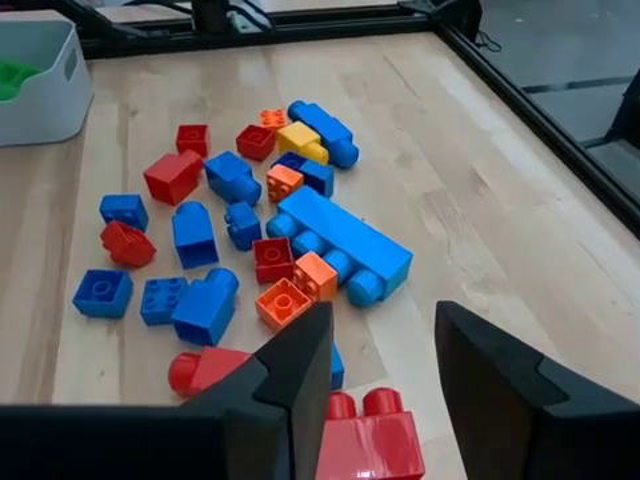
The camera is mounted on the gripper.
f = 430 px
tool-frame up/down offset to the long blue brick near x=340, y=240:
Down 74 millimetres.
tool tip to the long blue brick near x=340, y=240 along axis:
255 millimetres.
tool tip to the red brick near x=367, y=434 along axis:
114 millimetres.
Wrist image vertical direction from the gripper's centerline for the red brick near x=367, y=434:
Down.
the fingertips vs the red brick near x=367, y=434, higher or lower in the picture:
Higher.
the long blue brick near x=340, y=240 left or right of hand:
Left.
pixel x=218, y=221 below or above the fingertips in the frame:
Above.
